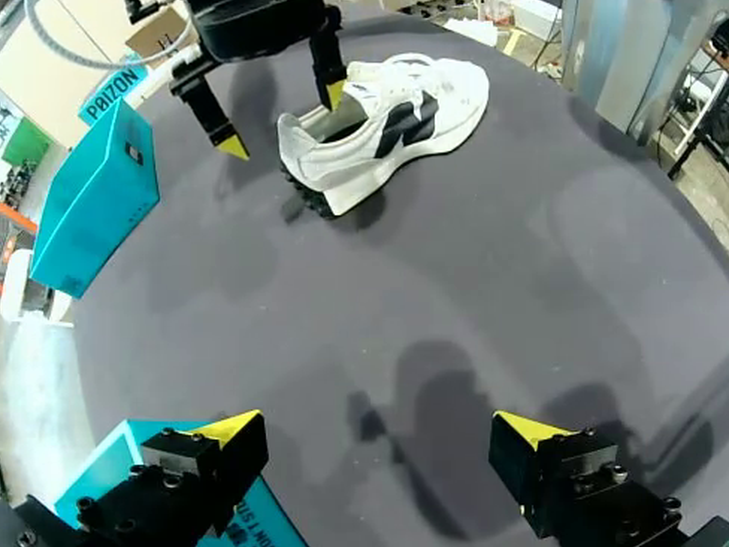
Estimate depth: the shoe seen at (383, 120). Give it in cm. 28.7 centimetres.
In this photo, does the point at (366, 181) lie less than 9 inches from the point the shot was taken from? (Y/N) N.
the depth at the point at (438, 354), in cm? 27.6 centimetres.
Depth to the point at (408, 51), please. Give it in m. 0.467 metres.
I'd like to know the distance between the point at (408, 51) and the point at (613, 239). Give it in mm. 458 millimetres.
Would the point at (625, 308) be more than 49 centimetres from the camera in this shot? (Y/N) N.
